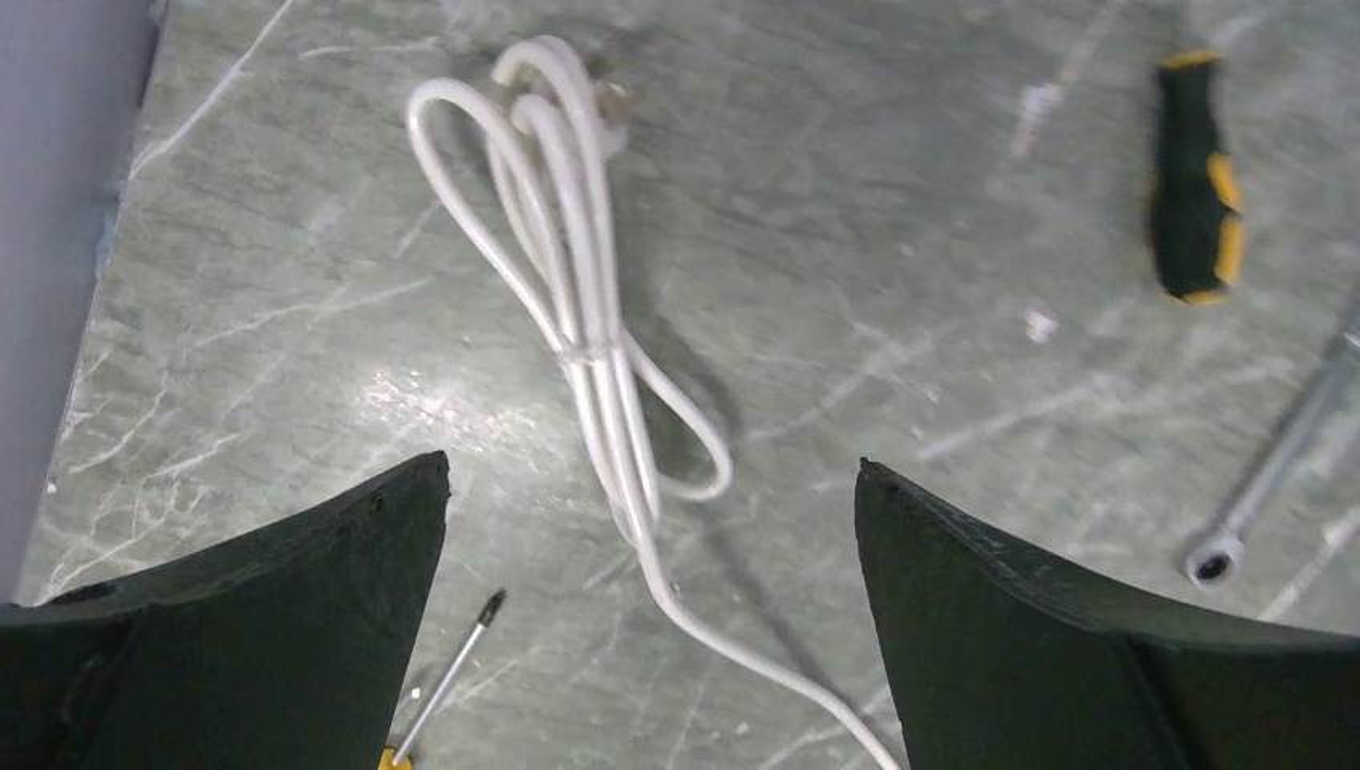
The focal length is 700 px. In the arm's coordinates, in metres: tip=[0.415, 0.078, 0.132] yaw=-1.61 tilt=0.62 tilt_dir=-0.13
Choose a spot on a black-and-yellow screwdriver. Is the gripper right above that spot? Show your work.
Black-and-yellow screwdriver: pixel (1197, 177)
Where the gripper would land: (642, 355)
Offset right in the picture ≈ 0.190 m
Offset up in the picture ≈ 0.066 m
Picture right, in the arm's axes = (cos(yaw), sin(yaw)) = (cos(-1.61), sin(-1.61)) = (-0.039, -0.999)
Picture up, in the arm's axes = (-sin(yaw), cos(yaw)) = (0.999, -0.039)
Move = offset right * picture right + offset up * picture up = 0.190 * (-0.039, -0.999) + 0.066 * (0.999, -0.039) = (0.059, -0.192) m
Target = tip + move = (0.415, 0.078) + (0.059, -0.192) = (0.474, -0.114) m
Distance to move = sqrt(0.059^2 + (-0.192)^2) = 0.201 m
Lined up (within 0.02 m)? 0.201 >= 0.02, so no
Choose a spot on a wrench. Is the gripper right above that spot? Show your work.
Wrench: pixel (1267, 482)
Where the gripper would land: (642, 355)
Offset right in the picture ≈ 0.261 m
Offset up in the picture ≈ -0.055 m
Picture right, in the arm's axes = (cos(yaw), sin(yaw)) = (cos(-1.61), sin(-1.61)) = (-0.039, -0.999)
Picture up, in the arm's axes = (-sin(yaw), cos(yaw)) = (0.999, -0.039)
Move = offset right * picture right + offset up * picture up = 0.261 * (-0.039, -0.999) + (-0.055) * (0.999, -0.039) = (-0.065, -0.259) m
Target = tip + move = (0.415, 0.078) + (-0.065, -0.259) = (0.350, -0.181) m
Distance to move = sqrt((-0.065)^2 + (-0.259)^2) = 0.267 m
Lined up (within 0.02 m)? 0.267 >= 0.02, so no
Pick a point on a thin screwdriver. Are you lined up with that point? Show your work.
Thin screwdriver: pixel (449, 676)
Where the gripper would land: (642, 355)
Offset right in the picture ≈ -0.086 m
Offset up in the picture ≈ -0.148 m
Picture right, in the arm's axes = (cos(yaw), sin(yaw)) = (cos(-1.61), sin(-1.61)) = (-0.039, -0.999)
Picture up, in the arm's axes = (-sin(yaw), cos(yaw)) = (0.999, -0.039)
Move = offset right * picture right + offset up * picture up = -0.086 * (-0.039, -0.999) + (-0.148) * (0.999, -0.039) = (-0.144, 0.092) m
Target = tip + move = (0.415, 0.078) + (-0.144, 0.092) = (0.271, 0.170) m
Distance to move = sqrt((-0.144)^2 + 0.092^2) = 0.171 m
Lined up (within 0.02 m)? 0.171 >= 0.02, so no
